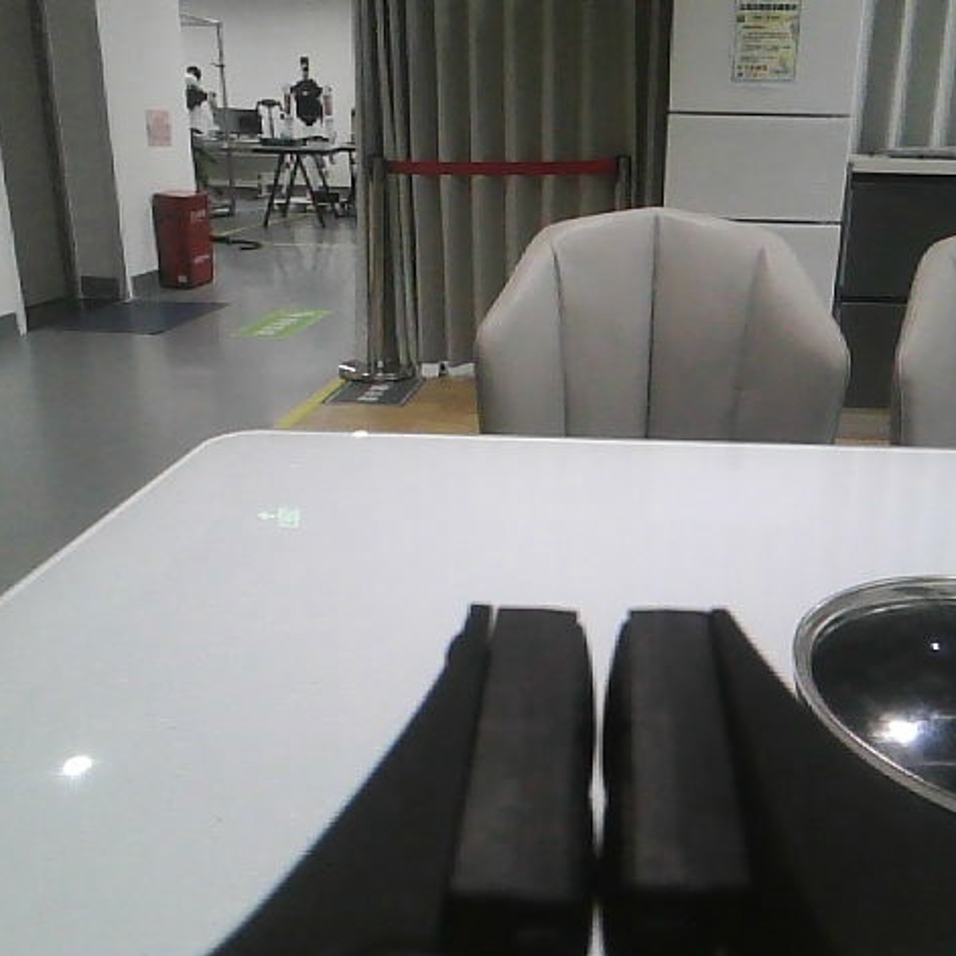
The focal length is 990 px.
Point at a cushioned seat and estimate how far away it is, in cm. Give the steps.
Location: (642, 323)
Edges: (484, 319), (837, 328)
Apparent size = sqrt((837 - 484)**2 + (328 - 319)**2) = 353 px
True size ~ 44.8 cm
Depth = focal length * true size / apparent size = 990 * 44.8 / 353 = 125.6 cm
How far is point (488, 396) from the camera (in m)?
1.259
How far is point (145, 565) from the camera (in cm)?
61.8
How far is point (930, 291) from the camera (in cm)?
128.8
